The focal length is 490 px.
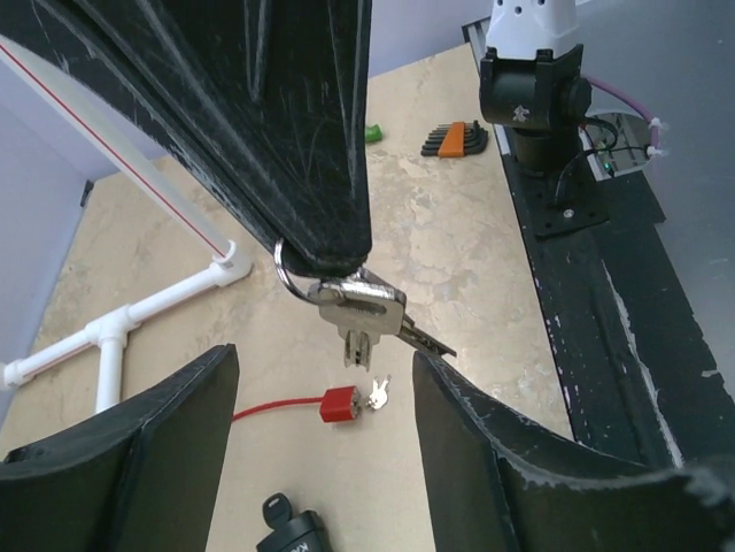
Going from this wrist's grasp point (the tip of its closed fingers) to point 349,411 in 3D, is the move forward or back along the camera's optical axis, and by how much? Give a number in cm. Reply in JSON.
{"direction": "forward", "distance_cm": 30.0}

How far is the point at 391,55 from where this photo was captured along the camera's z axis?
0.747 metres

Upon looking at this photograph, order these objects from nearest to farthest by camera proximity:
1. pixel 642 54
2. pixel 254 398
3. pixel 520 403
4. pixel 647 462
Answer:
pixel 647 462, pixel 520 403, pixel 254 398, pixel 642 54

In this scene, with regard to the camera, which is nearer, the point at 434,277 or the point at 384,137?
the point at 434,277

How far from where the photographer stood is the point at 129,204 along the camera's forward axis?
819 mm

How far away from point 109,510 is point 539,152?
1.630ft

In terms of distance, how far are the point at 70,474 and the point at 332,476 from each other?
418 millimetres

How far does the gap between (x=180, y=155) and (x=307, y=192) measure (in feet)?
0.095

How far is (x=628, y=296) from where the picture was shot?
0.433 meters

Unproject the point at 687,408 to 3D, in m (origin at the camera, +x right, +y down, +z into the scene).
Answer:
(0.238, 0.099, 0.372)

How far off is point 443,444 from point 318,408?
0.402 m

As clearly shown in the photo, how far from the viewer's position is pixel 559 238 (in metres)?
0.488

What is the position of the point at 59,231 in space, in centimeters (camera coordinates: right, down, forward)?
(-54.0, -7.7, 83.9)

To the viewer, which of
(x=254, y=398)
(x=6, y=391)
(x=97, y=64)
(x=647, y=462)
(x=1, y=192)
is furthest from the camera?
(x=1, y=192)

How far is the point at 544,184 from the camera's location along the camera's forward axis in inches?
20.45

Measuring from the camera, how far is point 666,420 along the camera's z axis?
37.2 cm

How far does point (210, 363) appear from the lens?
0.124 m

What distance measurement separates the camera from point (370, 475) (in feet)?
1.427

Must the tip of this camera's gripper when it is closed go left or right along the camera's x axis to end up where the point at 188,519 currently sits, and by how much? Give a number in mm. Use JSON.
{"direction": "left", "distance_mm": 24}

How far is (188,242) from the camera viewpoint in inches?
27.77

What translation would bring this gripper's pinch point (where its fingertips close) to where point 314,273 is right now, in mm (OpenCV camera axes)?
(2, -26, -47)

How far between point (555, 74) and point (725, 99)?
8.94 inches

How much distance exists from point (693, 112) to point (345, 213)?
1.801 feet

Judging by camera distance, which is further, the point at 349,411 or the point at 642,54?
the point at 642,54

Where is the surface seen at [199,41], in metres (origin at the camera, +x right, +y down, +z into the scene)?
(-0.031, -0.043, 0.089)

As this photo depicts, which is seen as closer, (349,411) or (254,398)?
(349,411)

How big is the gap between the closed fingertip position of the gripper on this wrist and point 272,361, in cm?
40.7
